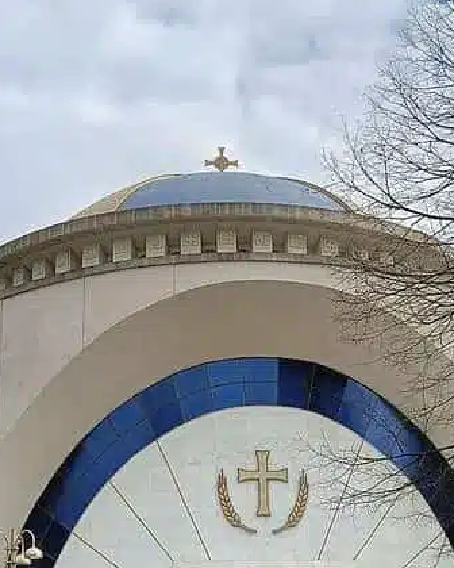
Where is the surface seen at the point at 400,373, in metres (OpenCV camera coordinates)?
(4.27, 2.22, 28.29)

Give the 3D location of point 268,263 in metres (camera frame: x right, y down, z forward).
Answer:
(0.98, -0.49, 27.64)

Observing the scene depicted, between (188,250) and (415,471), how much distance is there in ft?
25.5

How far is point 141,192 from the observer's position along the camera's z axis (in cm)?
3388

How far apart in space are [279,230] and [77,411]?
22.0 feet

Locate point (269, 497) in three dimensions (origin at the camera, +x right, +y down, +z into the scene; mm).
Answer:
(1070, 5365, 28910)

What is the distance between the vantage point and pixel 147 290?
2763cm

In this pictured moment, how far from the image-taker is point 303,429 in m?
29.8

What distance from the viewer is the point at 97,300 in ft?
90.8

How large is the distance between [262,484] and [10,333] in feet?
24.1

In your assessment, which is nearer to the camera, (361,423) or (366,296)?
(366,296)

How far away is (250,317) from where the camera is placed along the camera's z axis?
1132 inches

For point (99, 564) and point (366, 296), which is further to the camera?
point (99, 564)

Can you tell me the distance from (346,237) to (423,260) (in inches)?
593

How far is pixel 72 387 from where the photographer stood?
27.9 metres

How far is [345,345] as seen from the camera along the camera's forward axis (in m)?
28.8

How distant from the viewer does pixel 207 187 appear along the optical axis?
3307 centimetres

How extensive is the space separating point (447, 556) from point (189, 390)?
783 centimetres

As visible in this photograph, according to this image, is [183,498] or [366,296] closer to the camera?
[366,296]

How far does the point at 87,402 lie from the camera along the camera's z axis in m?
28.7

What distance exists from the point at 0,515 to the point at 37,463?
1564 millimetres
